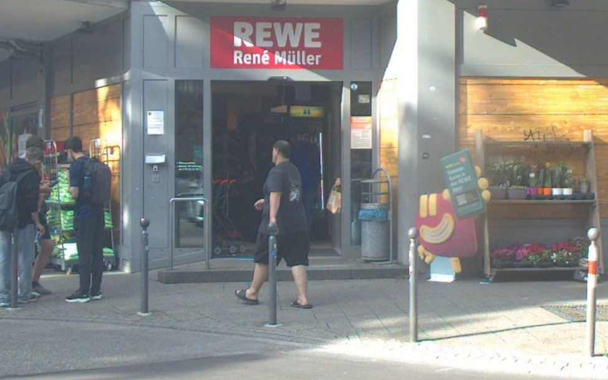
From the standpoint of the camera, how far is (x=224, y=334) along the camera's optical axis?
936 centimetres

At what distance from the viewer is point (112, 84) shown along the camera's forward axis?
14283mm

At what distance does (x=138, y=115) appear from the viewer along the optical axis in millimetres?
13435

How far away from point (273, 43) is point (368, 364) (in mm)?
6667

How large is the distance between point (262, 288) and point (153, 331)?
1.61 meters

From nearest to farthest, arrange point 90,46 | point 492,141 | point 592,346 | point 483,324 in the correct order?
1. point 592,346
2. point 483,324
3. point 492,141
4. point 90,46

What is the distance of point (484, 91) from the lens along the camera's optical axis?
12729 millimetres

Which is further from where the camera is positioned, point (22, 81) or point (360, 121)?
point (22, 81)

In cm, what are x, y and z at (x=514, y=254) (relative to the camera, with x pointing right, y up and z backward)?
(259, -76, -1230)

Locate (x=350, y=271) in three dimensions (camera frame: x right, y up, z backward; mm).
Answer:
(591, -969, -12572)

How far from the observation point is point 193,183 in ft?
44.5

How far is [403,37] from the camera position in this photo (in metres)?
12.8

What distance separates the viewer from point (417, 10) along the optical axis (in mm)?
12568

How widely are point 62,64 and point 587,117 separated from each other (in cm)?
842

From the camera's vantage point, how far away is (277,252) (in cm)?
1049

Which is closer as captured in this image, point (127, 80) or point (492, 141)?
point (492, 141)

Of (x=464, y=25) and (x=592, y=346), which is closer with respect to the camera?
(x=592, y=346)

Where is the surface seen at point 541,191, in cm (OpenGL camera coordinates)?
(295, -2, -1241)

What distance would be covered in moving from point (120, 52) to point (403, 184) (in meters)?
4.30

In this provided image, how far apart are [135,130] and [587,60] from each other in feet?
19.6

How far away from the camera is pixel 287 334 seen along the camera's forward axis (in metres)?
9.23

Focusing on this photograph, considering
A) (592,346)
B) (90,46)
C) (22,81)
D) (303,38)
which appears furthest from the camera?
(22,81)

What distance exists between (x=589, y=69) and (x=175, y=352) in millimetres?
7012
